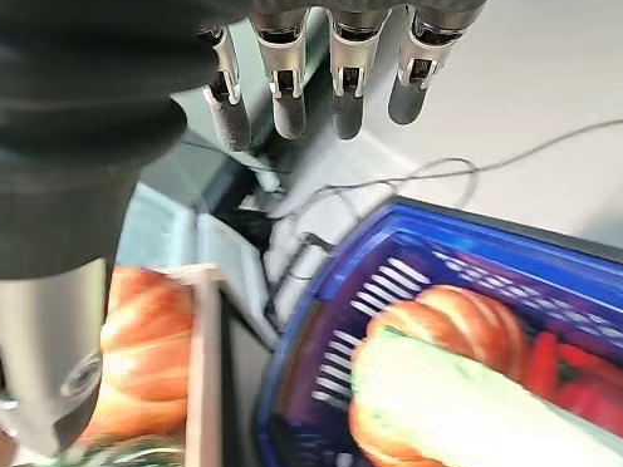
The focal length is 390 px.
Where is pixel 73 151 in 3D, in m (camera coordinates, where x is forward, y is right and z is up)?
(0.063, -0.037, 0.013)

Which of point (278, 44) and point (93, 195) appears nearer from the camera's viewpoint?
point (93, 195)

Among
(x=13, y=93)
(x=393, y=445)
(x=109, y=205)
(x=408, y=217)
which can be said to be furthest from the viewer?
(x=408, y=217)

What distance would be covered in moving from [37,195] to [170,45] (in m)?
0.032

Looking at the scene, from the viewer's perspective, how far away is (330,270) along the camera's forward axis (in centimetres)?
58.0

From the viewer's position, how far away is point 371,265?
58.1cm

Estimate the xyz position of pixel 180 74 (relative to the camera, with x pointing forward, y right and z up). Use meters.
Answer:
(0.070, -0.023, 0.028)

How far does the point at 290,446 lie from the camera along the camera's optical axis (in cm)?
42.9

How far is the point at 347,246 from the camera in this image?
1.880 ft

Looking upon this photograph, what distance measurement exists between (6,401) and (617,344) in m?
0.440

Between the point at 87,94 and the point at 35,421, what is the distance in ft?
0.244

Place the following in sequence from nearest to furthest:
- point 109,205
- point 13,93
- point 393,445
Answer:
point 13,93 → point 109,205 → point 393,445

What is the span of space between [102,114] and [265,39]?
8.6 centimetres

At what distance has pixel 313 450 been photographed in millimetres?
441

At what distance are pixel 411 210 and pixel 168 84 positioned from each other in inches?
16.90

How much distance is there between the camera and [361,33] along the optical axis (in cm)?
13.5

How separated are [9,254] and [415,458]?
1.358 ft

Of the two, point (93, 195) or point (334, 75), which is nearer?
point (93, 195)

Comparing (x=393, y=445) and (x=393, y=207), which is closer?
(x=393, y=445)

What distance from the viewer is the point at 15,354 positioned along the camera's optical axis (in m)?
0.080

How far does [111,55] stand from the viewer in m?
0.059

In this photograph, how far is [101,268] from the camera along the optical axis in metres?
0.084

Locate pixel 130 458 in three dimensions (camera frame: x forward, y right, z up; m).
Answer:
(0.370, -0.166, -0.206)
